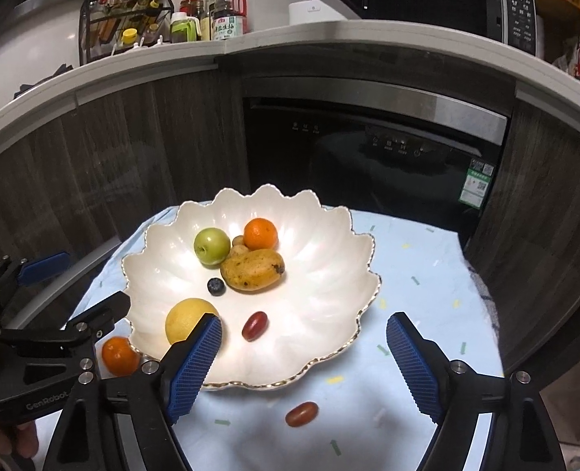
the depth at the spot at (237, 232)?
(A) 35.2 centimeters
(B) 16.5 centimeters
A
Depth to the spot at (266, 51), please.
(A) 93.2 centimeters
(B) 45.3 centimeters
B
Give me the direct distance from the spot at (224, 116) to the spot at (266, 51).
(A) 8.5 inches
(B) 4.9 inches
A
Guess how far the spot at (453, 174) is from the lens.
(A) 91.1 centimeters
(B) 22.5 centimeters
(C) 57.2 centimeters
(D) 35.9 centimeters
D
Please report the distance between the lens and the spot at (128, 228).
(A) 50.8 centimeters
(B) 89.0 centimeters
A
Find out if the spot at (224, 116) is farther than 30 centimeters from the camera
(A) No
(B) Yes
B
